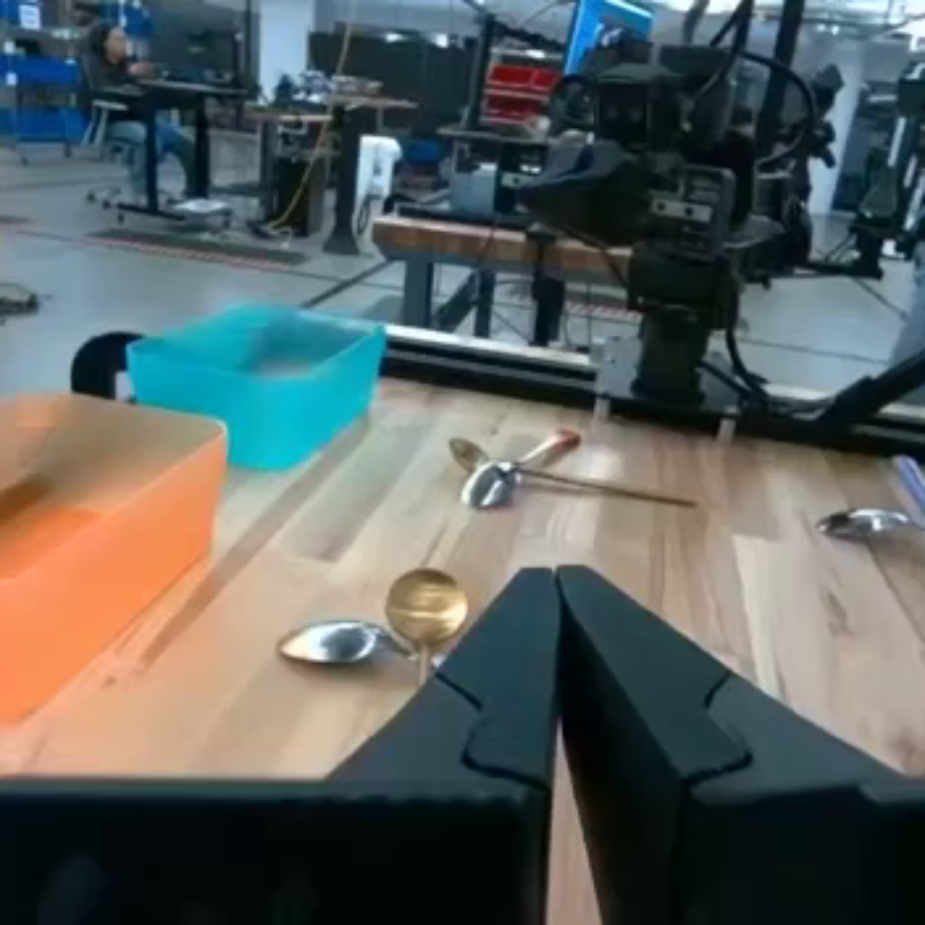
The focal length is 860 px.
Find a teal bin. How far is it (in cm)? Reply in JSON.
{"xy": [295, 387], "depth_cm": 54.8}
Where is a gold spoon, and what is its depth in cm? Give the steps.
Location: (421, 597)
Edge pixels: (401, 635), (465, 600)
Span in pixels = √((465 - 401)² + (635 - 600)²) = 73 px
Actual span ≈ 3.7 cm
Depth = focal length × actual span / span in pixels = 860 × 3.7 / 73 = 43.6 cm
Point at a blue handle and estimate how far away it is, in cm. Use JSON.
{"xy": [907, 466], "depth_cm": 60.8}
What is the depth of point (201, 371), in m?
0.550
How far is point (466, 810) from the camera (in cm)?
3.4
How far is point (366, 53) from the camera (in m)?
4.227
